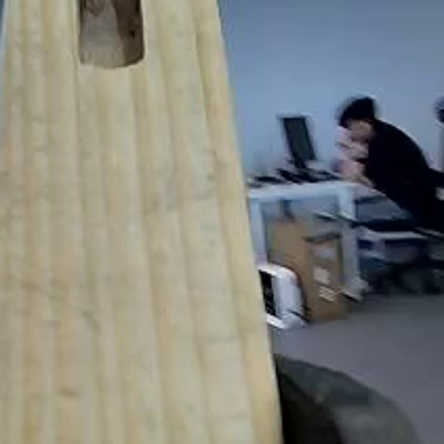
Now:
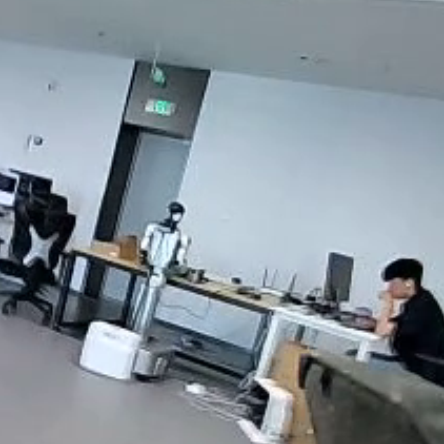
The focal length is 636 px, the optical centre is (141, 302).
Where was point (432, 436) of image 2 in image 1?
on the gripper
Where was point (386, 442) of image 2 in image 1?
on the gripper
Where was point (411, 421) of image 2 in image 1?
on the gripper
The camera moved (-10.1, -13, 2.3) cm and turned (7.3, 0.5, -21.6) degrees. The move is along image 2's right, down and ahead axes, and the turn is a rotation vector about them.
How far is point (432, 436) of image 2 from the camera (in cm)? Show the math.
Match in image 1: it moves with the camera, so can't triangulate
Depth ≈ 6.7 cm
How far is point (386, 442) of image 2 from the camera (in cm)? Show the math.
Match in image 1: it moves with the camera, so can't triangulate
Depth ≈ 7.3 cm
